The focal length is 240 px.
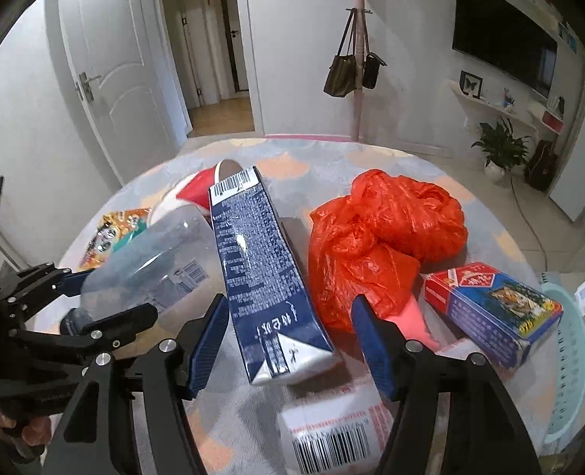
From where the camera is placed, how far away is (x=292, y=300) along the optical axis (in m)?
0.097

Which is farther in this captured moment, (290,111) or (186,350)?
(290,111)

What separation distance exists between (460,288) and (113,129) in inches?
65.39

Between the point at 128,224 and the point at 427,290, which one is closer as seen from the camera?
the point at 427,290

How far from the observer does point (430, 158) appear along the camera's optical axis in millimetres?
1510

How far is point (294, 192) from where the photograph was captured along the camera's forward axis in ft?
0.724

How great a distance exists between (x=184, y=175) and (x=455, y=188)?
314 mm

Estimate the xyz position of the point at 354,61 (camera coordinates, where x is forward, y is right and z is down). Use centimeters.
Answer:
(95.4, 32.1, -92.6)

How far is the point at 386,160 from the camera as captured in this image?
0.244 meters

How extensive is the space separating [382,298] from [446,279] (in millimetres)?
51

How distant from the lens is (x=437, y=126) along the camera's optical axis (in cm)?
136.1

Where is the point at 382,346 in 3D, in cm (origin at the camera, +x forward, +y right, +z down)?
(7.5, 3.3, 3.9)

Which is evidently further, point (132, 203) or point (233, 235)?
point (132, 203)

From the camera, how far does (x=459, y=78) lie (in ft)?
3.354

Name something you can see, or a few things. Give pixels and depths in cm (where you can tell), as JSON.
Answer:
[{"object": "red plastic bag", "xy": [381, 238], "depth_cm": 14.0}, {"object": "long blue carton", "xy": [262, 269], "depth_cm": 10.9}, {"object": "teal basket", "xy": [569, 368]}, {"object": "bottle", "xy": [147, 261]}]

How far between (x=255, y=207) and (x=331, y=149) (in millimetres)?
170

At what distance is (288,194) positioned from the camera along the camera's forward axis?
0.219m

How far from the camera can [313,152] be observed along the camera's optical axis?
0.854 ft
